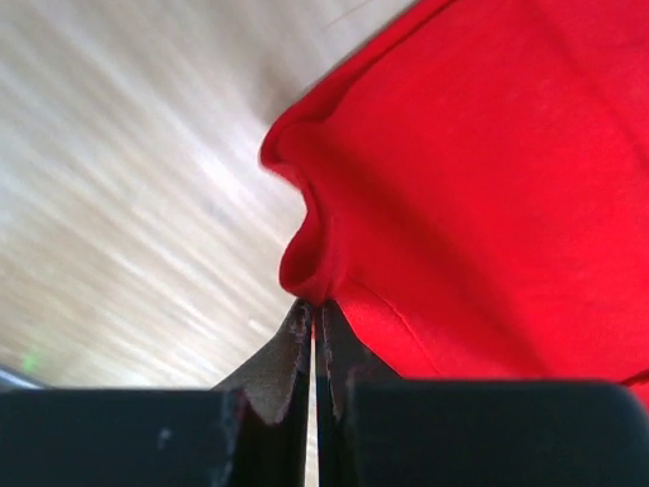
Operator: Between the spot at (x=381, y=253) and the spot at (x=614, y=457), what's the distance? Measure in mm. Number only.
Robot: 212
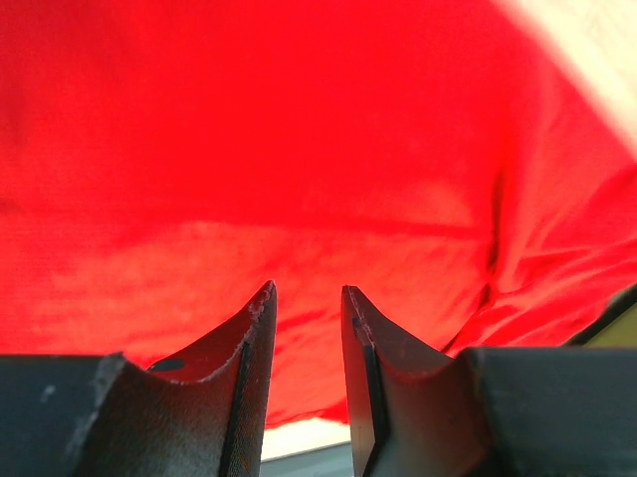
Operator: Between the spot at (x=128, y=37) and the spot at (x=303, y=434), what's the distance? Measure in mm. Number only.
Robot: 371
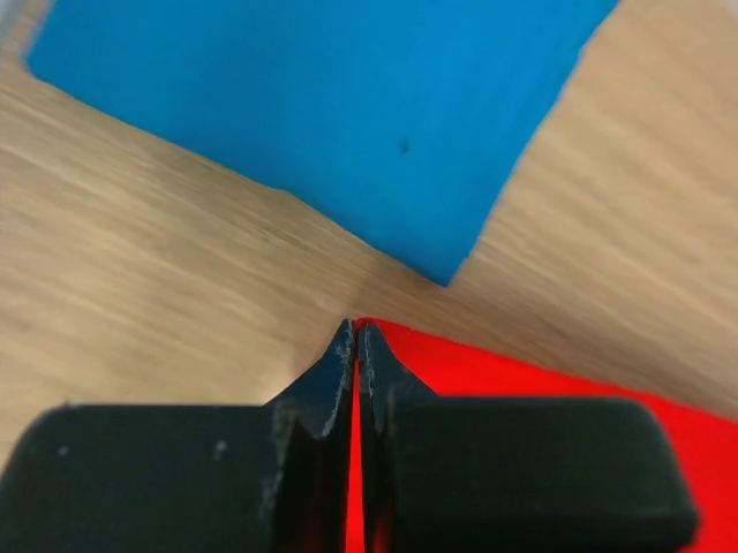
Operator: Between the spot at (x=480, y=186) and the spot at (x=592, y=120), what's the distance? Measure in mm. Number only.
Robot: 94
